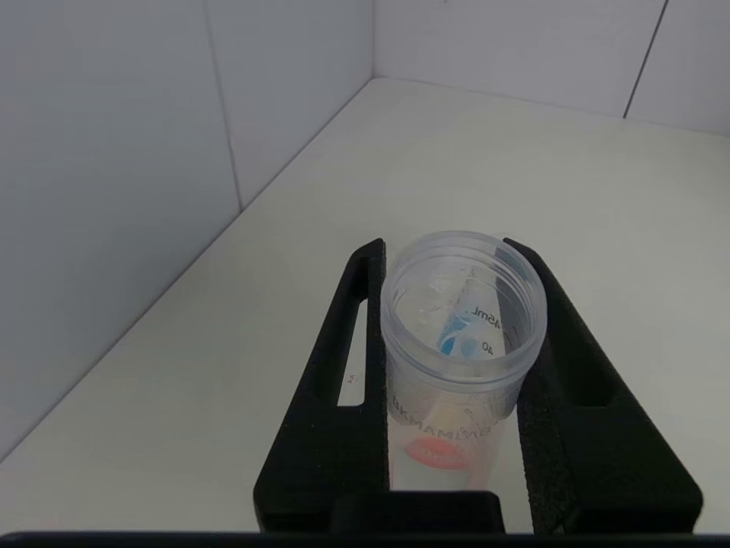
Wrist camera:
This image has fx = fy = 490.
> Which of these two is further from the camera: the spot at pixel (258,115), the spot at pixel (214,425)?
spot at pixel (258,115)
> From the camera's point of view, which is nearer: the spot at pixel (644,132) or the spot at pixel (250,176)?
spot at pixel (250,176)
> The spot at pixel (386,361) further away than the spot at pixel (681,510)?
Yes
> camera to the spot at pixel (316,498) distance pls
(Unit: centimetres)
6.7
